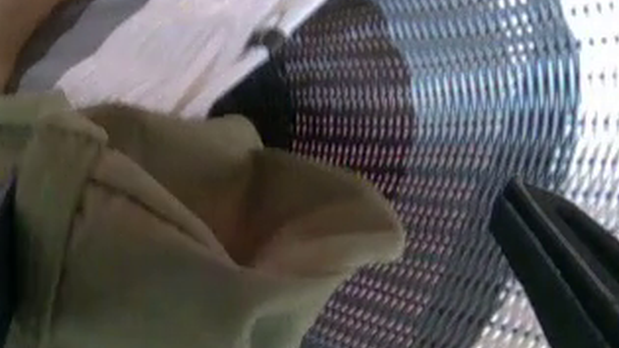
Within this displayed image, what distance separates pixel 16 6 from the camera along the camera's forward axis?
20.19 inches

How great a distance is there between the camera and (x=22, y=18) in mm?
518

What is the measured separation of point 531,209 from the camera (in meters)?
0.155

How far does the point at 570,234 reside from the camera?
144 mm
